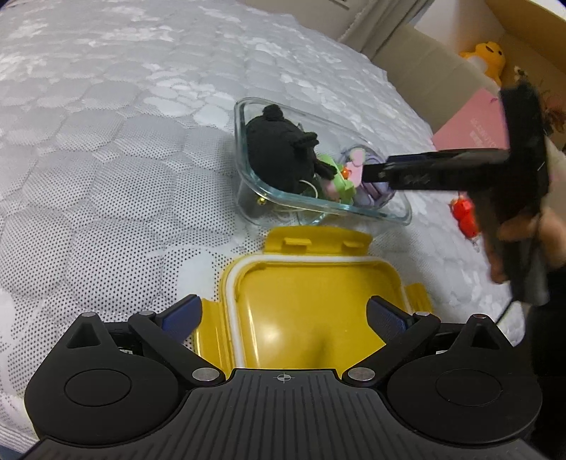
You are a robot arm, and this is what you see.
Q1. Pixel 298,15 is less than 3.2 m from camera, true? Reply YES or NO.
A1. YES.

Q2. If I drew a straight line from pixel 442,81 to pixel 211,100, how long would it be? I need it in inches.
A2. My estimate is 38.8 in.

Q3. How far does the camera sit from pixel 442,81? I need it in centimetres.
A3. 79.3 cm or so.

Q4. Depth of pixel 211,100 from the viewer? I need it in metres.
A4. 0.305 m or so.

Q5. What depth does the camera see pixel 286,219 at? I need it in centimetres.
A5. Maybe 24.5 cm.

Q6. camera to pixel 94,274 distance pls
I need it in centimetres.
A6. It's roughly 14.4 cm from the lens.

